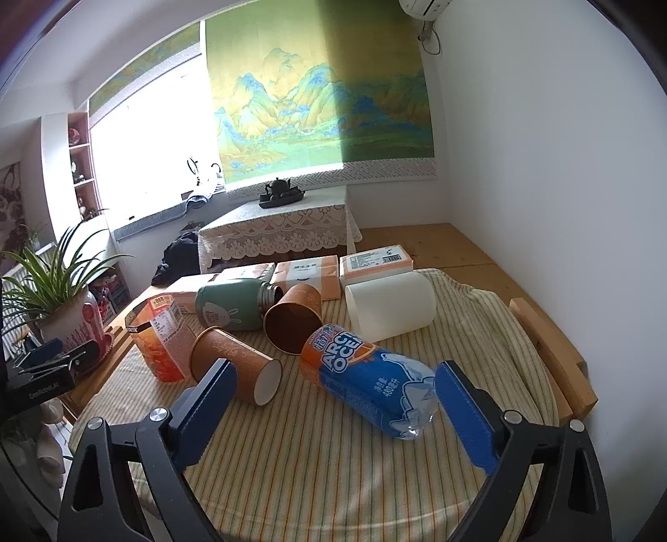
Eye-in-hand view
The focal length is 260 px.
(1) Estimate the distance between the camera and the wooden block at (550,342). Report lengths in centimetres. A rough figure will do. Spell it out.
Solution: twenty-seven centimetres
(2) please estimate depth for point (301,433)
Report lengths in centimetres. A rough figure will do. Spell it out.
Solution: twenty-two centimetres
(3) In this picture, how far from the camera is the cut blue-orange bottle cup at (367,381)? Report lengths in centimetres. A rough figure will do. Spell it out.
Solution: twenty centimetres
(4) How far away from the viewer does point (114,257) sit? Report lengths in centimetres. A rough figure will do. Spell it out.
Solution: one hundred eighty centimetres
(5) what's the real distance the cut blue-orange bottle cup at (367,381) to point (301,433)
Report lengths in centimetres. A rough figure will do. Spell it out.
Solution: nine centimetres
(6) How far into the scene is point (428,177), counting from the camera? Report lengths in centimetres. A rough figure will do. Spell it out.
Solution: one hundred fifty-four centimetres
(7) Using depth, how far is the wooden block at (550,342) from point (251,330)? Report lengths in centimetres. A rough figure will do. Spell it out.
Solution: forty-five centimetres
